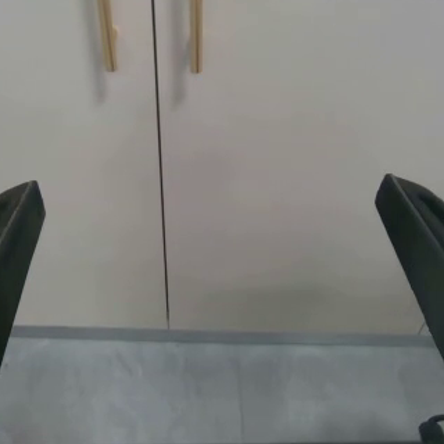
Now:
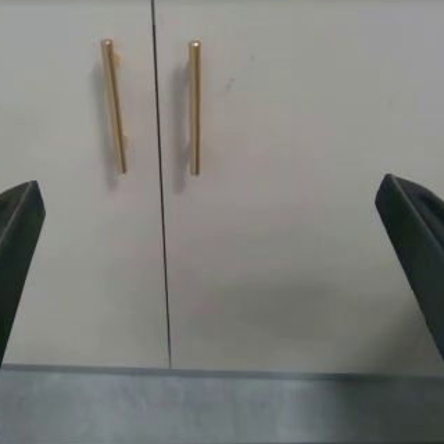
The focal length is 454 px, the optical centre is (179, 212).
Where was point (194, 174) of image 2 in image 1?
[195, 72]
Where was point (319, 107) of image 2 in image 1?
out of view
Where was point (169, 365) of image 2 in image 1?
[168, 325]
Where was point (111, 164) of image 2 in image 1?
[100, 66]
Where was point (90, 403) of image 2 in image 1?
[82, 370]
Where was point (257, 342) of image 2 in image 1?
[263, 297]
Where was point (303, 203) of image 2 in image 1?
[317, 120]
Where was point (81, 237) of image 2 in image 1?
[67, 165]
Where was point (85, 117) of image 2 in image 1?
[68, 4]
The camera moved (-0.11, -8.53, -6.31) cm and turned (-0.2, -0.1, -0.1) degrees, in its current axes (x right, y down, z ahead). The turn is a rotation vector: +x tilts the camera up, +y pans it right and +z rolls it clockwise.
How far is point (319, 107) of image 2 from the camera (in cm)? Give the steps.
Match in image 1: out of view, so can't triangulate
Depth: about 44.1 cm
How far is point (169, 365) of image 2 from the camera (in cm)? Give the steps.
Match in image 1: (168, 325)
Lens distortion: small
With the camera's turn undone = (168, 325) rotated by (0.2, 0.1, 0.1) degrees = (169, 323)
Parallax in y = 323 - 365 = -42 px
Pixels from centre = 323 - 212 = 111 px
Depth = (focal length * move down - pixels from centre * move ahead) / parallax = (454 * (-8.53) - 111 * (-6.31)) / (-42) = (-3872.62 - (-700.41)) / (-42) = -3172.21 / (-42) = 75.5 cm
